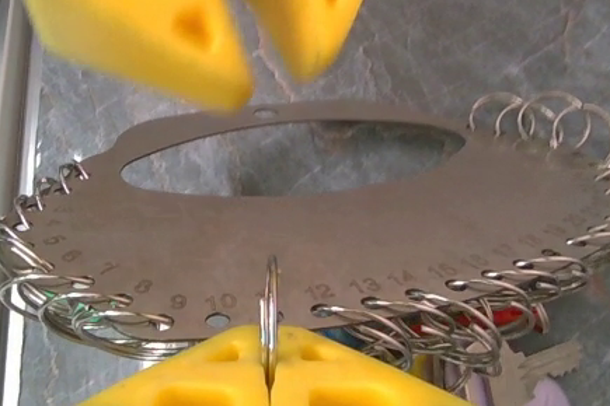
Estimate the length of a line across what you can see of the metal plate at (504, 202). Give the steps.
Physical size: about 14.6 cm
Edge pixels: (28, 241), (607, 187)
Size in pixels = sqrt((607 - 28)^2 + (241 - 187)^2) = 582 px
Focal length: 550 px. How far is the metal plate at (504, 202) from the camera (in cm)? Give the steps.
Depth = focal length * physical size / size in pixels = 550 * 14.6 / 582 = 13.8 cm
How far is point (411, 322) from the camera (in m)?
0.101
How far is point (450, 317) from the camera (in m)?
0.107
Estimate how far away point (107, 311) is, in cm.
9.7
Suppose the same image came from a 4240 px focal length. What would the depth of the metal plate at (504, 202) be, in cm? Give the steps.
Depth = focal length * physical size / size in pixels = 4240 * 14.6 / 582 = 106.4 cm
